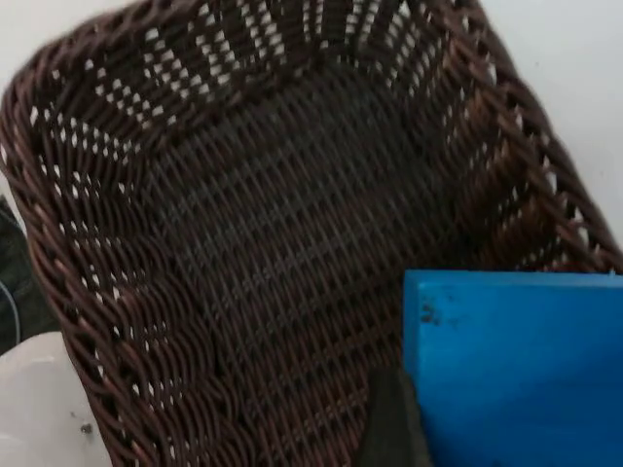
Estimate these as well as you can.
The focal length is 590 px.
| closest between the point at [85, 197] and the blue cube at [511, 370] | the blue cube at [511, 370] |
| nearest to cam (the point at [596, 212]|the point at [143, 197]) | the point at [596, 212] |
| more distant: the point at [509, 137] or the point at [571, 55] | the point at [571, 55] |
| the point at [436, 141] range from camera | 26.6 cm |
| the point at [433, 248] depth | 26.6 cm |
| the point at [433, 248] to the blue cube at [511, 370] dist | 16.9 cm |
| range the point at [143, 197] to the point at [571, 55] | 21.4 cm |
